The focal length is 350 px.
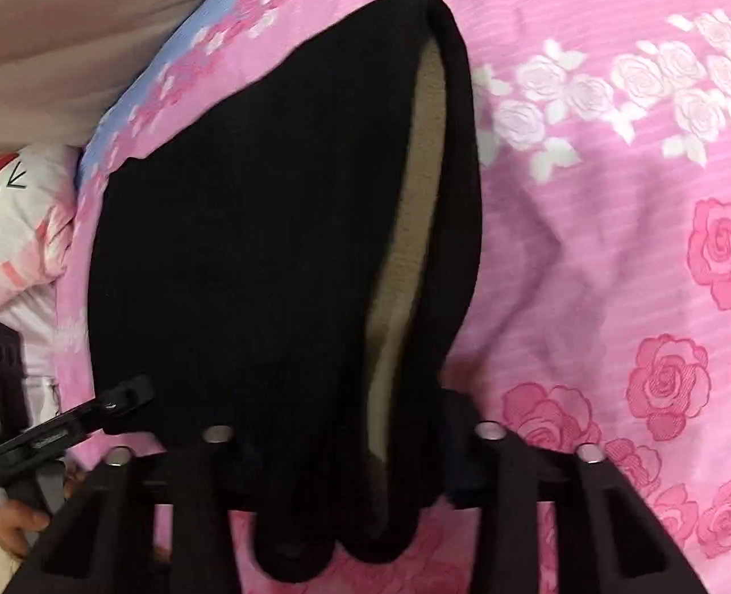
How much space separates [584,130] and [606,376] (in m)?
0.088

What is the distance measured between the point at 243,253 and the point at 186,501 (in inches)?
5.30

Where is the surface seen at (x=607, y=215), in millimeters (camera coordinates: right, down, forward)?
(83, -27, 97)

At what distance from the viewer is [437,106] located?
4.03 inches

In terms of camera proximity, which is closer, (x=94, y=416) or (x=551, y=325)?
(x=551, y=325)

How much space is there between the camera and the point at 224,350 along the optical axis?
6.96 inches

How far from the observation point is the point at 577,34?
99 mm

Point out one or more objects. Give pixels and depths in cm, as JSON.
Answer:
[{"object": "bedspread", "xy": [639, 248], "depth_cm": 9.1}, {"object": "pants", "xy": [264, 248], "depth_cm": 16.2}]

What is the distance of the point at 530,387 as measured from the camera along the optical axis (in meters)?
0.108

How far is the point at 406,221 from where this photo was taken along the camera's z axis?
10.4 centimetres

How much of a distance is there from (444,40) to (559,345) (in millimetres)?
116

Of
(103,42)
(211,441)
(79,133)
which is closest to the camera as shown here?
(211,441)

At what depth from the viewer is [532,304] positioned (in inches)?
4.35

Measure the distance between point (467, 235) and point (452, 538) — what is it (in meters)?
0.117

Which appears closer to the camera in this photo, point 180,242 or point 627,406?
point 627,406

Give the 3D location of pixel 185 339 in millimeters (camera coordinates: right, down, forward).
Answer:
(-112, 27, 199)

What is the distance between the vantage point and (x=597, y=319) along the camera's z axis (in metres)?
0.098

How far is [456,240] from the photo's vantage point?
10.9 centimetres
